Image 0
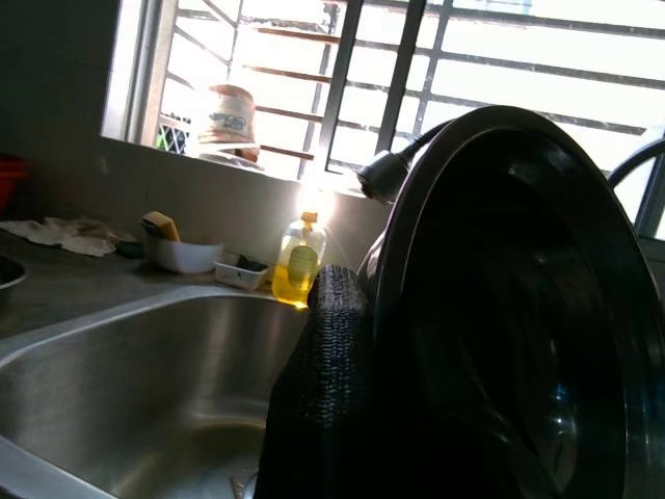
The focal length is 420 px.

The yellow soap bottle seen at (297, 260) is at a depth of 653 millimetres.
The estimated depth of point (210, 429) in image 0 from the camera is 602 millimetres.
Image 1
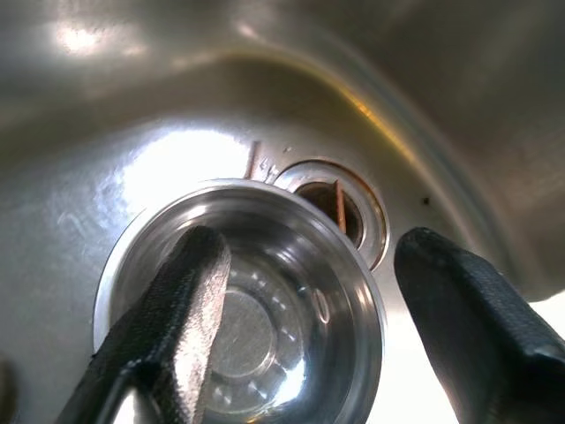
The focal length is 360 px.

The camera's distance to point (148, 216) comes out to 152 millimetres.
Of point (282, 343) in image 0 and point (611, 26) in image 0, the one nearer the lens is point (282, 343) in image 0.
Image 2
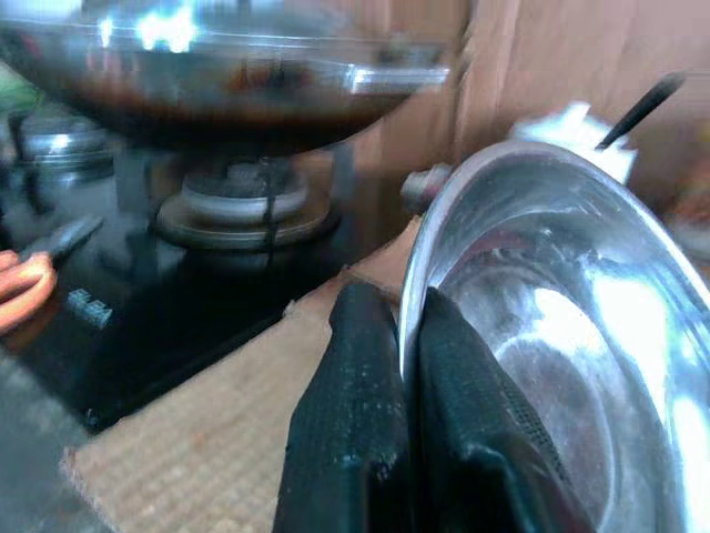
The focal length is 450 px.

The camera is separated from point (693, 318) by 154 millimetres.
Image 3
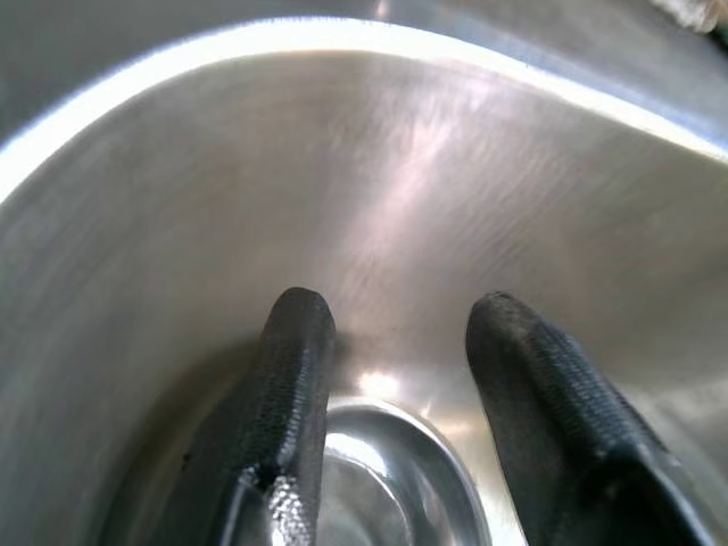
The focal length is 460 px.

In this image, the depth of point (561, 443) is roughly 61 millimetres.
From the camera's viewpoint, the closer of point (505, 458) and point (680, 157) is point (505, 458).
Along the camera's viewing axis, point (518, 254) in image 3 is 184 millimetres out.
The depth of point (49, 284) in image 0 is 510 millimetres.
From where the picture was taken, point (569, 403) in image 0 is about 167 millimetres away.
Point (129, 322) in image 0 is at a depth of 474 millimetres.
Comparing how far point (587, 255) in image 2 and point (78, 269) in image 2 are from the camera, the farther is point (78, 269) in image 2.
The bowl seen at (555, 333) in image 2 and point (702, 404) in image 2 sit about 53 millimetres from each other.
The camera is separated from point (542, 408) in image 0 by 164 millimetres.
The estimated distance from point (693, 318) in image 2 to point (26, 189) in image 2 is 591 millimetres.
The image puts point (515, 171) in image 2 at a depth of 123 millimetres.
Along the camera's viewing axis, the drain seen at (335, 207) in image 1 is 289 millimetres out.
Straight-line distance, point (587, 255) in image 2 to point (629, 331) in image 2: 32 millimetres.
